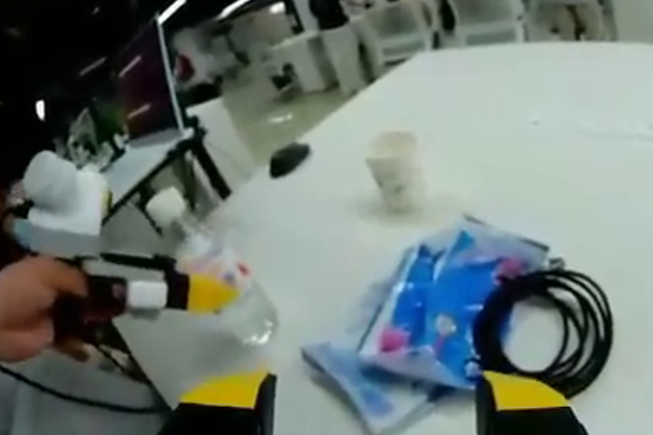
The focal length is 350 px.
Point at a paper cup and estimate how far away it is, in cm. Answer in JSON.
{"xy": [392, 159], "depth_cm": 38.8}
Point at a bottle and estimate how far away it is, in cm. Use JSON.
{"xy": [200, 251], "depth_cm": 27.1}
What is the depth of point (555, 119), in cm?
50.6
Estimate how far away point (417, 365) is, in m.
0.224
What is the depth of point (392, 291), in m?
0.308
